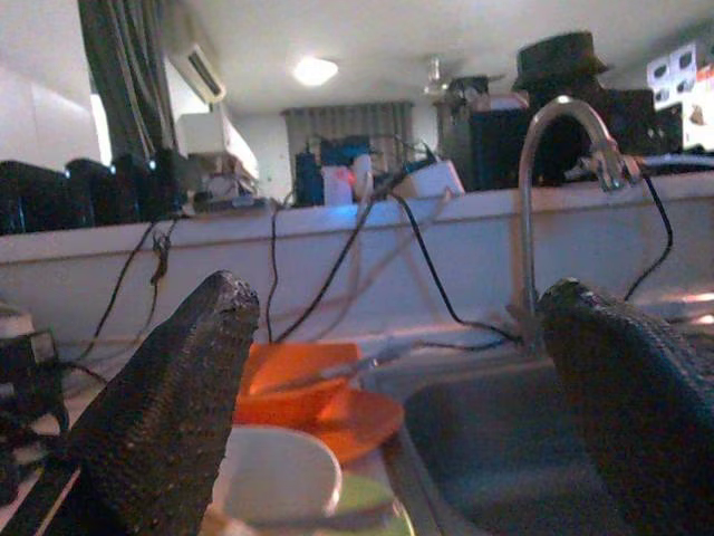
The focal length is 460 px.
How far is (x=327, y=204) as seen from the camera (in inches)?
27.50

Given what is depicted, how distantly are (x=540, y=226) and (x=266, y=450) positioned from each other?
1.743ft

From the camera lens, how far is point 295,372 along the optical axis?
1.822 feet

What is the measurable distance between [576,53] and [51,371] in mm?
949

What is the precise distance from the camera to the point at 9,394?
53.0 cm

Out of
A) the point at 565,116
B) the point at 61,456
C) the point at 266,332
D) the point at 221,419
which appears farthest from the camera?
the point at 266,332

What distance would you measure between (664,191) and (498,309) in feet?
1.032

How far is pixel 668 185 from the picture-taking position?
68.2 cm

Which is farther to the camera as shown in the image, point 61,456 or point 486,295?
point 486,295

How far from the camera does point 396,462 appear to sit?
397 millimetres

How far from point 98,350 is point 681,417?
70.9 cm

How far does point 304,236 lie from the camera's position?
2.095ft

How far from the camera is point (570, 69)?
2.481 ft

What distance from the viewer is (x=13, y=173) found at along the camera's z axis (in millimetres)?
635

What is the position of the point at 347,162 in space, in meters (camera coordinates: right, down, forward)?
(-0.018, -0.161, 0.694)

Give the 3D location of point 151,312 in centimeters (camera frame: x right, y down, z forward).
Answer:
(-29.4, 6.3, 63.3)

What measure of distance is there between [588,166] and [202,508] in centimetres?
49.0

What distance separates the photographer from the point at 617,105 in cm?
73.9

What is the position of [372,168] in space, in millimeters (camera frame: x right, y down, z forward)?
(18, -145, 658)

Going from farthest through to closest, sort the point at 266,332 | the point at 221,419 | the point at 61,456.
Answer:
1. the point at 266,332
2. the point at 221,419
3. the point at 61,456

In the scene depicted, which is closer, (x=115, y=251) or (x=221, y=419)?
(x=221, y=419)

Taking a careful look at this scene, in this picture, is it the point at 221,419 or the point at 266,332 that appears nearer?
the point at 221,419
